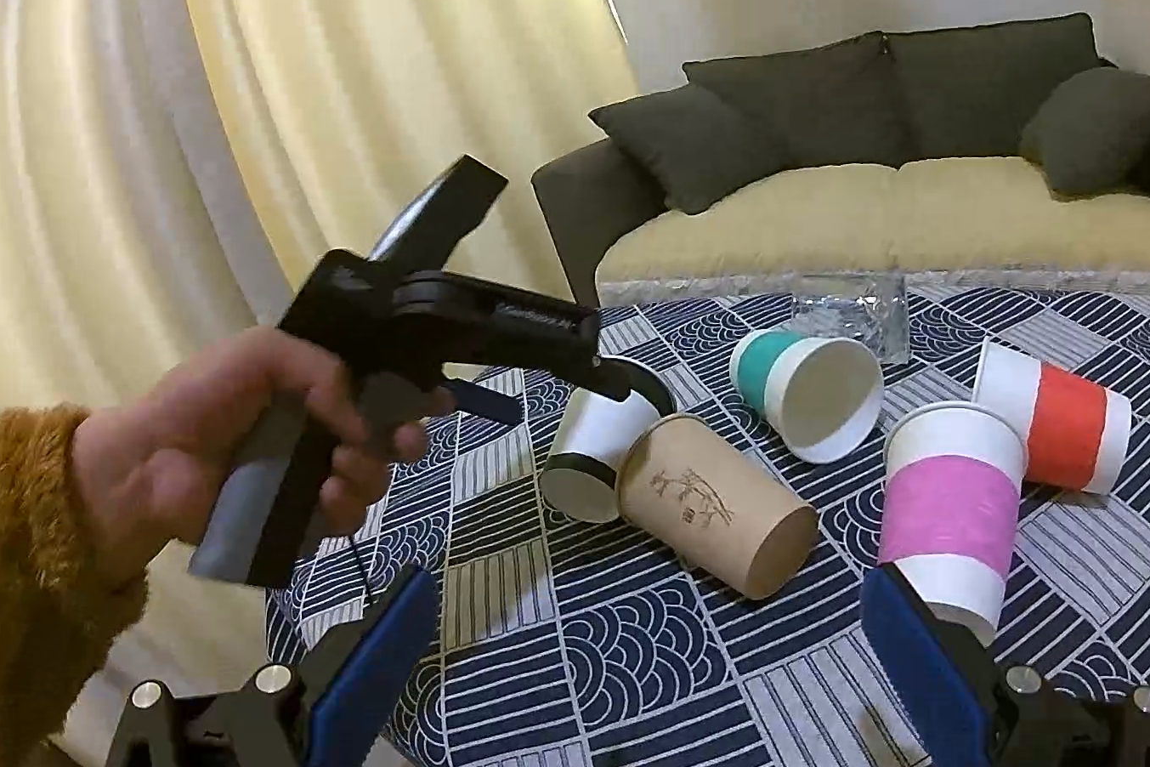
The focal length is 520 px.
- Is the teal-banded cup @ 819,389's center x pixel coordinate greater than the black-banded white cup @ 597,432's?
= yes
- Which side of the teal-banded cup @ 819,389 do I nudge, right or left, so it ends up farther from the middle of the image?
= left
